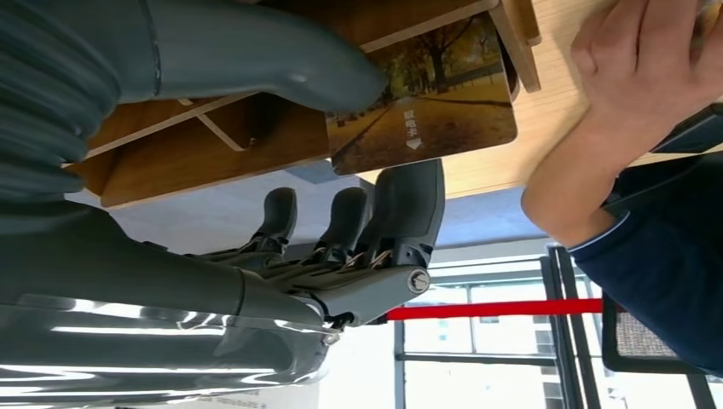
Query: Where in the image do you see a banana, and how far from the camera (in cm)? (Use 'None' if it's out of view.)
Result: None
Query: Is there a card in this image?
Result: Yes.
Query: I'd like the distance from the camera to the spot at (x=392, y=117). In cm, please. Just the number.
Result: 11.9
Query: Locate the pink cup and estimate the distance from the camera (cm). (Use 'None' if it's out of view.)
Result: None
